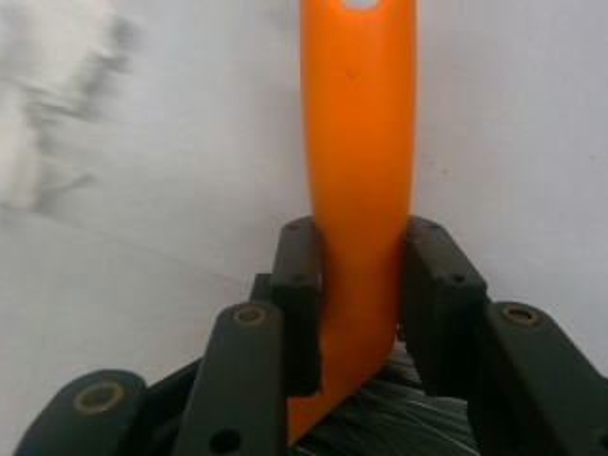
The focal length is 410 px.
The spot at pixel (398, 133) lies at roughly 3 in from the camera.
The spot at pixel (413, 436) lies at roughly 5 in from the camera.
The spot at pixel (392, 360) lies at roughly 4 in from the camera.
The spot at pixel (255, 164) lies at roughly 5 in from the camera.
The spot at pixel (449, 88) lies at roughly 5 in from the camera.
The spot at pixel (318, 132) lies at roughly 3 in from the camera.
